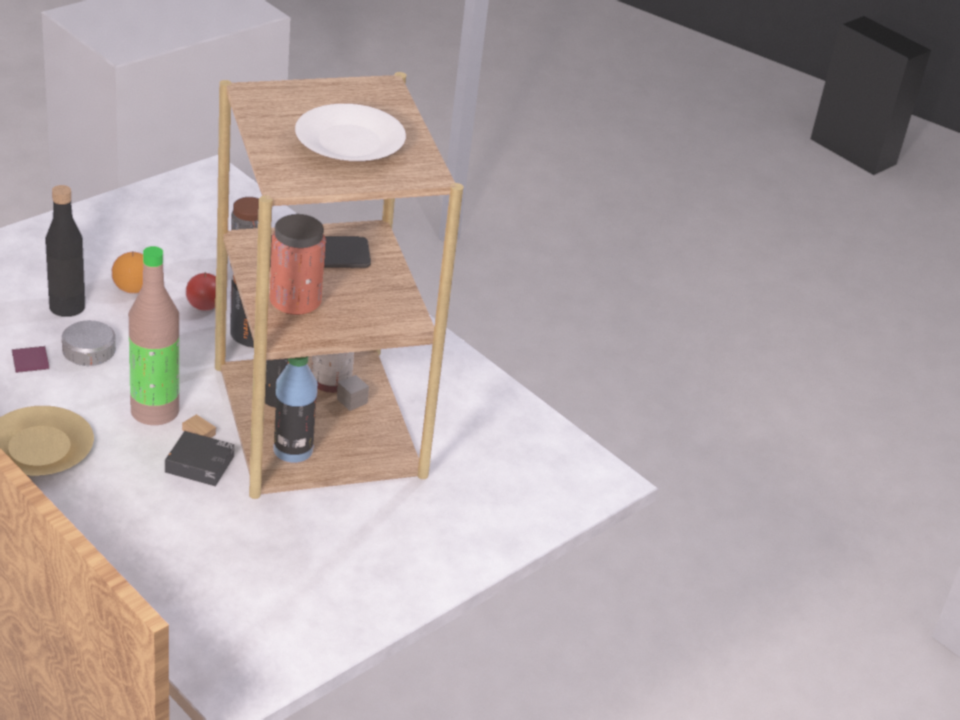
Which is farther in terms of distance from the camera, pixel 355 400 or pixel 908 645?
pixel 908 645

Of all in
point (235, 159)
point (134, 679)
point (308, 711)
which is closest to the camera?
point (134, 679)

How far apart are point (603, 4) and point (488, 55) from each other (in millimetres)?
605

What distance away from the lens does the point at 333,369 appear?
106.08 inches

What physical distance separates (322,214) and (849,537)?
1.689m

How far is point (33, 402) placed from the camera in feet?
8.676

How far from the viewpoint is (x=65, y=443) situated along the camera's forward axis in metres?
2.572

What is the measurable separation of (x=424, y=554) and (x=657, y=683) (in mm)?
1090

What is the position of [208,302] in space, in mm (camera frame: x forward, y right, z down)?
(2846, -456, -96)

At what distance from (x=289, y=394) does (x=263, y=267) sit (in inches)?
11.48

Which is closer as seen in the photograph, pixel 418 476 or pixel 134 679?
pixel 134 679

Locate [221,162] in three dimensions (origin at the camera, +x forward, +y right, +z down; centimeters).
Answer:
(251.4, -38.3, -29.3)

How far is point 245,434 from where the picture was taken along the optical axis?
8.599 feet

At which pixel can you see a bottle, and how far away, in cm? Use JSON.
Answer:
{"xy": [154, 347], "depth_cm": 253.9}

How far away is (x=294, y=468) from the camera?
257.2 centimetres

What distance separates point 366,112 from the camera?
7.840 ft

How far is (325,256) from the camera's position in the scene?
255.9 centimetres

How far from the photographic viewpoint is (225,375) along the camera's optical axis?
8.953 ft
